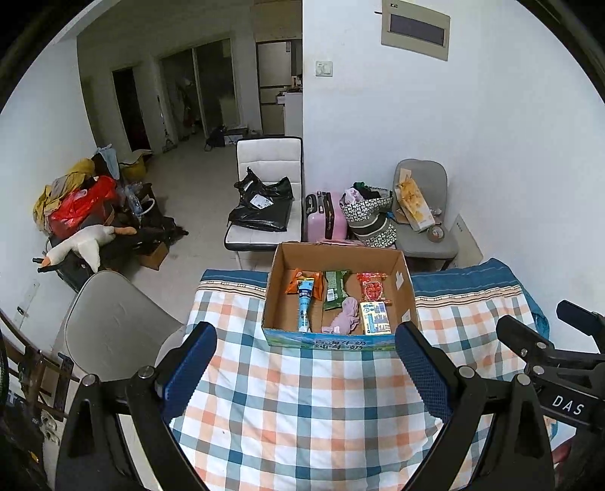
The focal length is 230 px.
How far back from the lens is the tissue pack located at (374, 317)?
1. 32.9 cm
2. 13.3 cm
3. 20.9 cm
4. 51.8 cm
4. 51.8 cm
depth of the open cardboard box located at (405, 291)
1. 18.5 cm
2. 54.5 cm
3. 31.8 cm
2. 54.5 cm
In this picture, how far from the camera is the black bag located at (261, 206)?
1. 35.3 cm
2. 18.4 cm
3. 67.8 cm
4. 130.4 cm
4. 130.4 cm
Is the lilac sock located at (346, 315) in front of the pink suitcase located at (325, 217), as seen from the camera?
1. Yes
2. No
1. Yes
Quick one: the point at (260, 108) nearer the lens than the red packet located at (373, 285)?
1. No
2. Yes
1. No
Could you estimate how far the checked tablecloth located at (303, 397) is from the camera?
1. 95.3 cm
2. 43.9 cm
2. 43.9 cm
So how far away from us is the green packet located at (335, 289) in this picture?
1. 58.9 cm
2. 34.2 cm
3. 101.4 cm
1. 58.9 cm
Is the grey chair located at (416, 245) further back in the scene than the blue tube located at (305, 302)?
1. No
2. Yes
2. Yes
